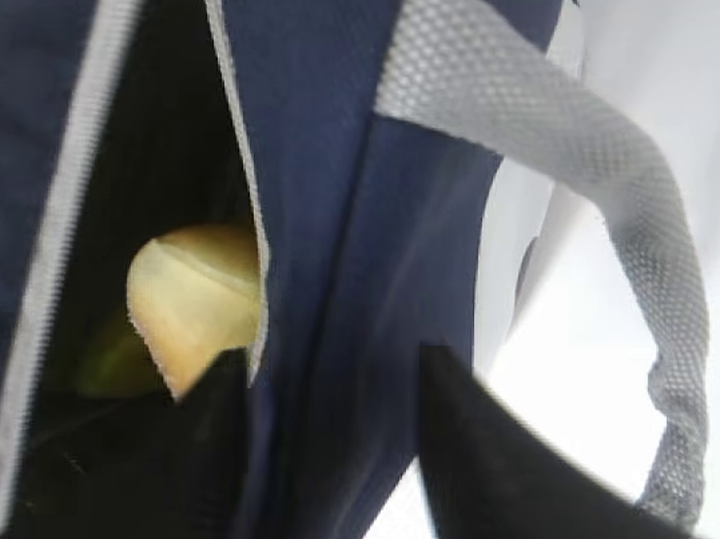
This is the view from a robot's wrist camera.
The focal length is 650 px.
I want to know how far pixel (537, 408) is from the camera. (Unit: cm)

29.3 cm

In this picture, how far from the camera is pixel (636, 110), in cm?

27.8 cm

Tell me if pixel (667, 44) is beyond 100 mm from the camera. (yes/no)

Yes

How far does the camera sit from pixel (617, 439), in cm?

28.4 cm

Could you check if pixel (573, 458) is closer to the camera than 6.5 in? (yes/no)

No

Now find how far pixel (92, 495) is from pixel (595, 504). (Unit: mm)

56 mm

